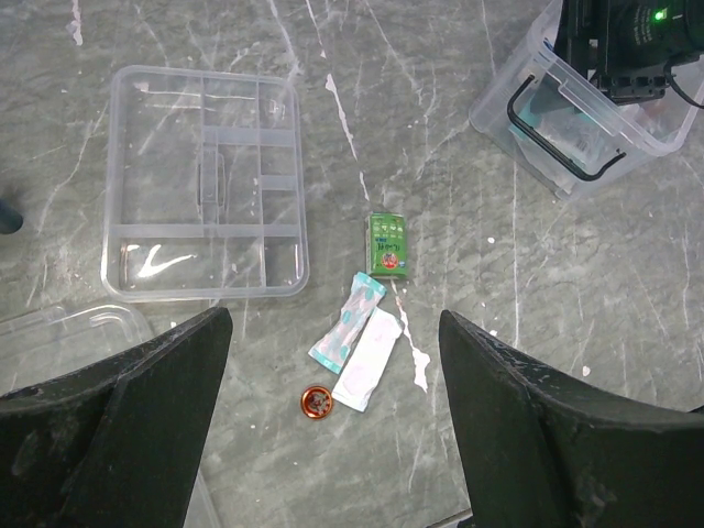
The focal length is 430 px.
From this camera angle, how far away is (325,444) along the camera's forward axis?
348 mm

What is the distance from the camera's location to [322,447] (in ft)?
1.140

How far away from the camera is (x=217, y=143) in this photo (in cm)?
39.2

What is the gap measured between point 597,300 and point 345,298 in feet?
0.897

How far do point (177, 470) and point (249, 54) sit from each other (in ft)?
1.367

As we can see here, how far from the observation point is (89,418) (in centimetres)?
7.0

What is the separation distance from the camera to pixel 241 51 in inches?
16.68

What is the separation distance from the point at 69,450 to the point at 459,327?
3.69 inches

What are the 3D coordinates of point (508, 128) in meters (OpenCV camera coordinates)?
(0.166, -0.146, 0.451)

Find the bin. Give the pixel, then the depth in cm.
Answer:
(495,119), 45.2 cm

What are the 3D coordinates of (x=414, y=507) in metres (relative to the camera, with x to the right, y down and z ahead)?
(0.052, 0.199, 0.353)

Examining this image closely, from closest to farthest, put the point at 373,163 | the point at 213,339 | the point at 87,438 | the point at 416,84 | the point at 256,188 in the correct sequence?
the point at 87,438 → the point at 213,339 → the point at 256,188 → the point at 373,163 → the point at 416,84

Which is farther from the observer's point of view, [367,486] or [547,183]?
[547,183]

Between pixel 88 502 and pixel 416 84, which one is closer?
pixel 88 502

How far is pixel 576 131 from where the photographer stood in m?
0.392

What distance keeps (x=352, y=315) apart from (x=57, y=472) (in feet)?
1.024

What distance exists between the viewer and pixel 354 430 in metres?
0.357

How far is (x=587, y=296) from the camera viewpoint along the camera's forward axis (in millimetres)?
449
